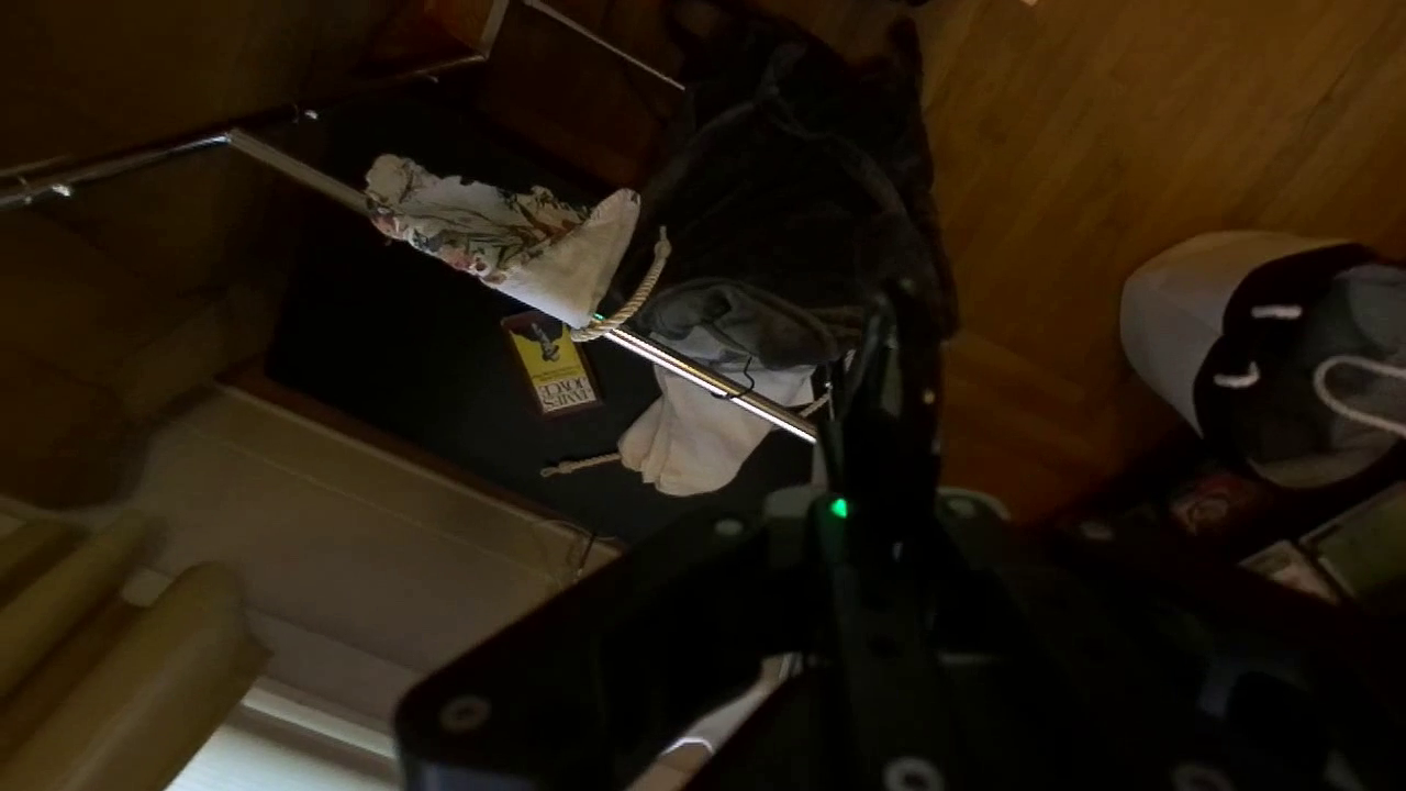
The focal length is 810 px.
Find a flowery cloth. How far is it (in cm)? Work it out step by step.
Pixel: (539, 245)
Edge pixels: (375, 225), (619, 261)
Apparent size = √((619 − 375)² + (261 − 225)²) = 247 px
Real size ≈ 25.7 cm
Distance = focal length × real size ÷ apparent size = 810 × 25.7 ÷ 247 = 84.3 cm
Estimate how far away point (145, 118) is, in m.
1.159
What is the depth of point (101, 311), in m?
1.211
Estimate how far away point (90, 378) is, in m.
1.143
